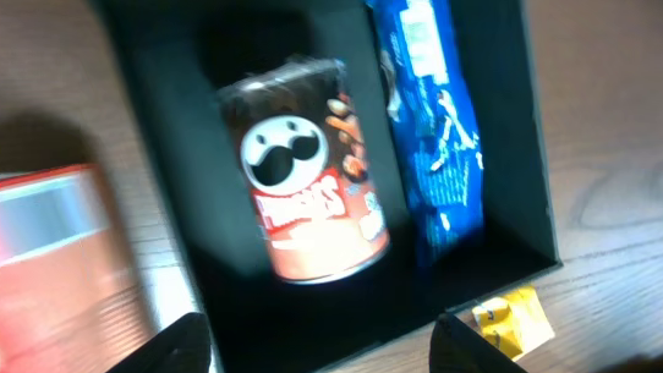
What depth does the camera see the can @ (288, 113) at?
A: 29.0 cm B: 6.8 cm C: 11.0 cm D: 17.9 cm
D: 17.9 cm
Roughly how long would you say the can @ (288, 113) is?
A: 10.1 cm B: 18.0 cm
A: 10.1 cm
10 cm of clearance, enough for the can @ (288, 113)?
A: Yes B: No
A: Yes
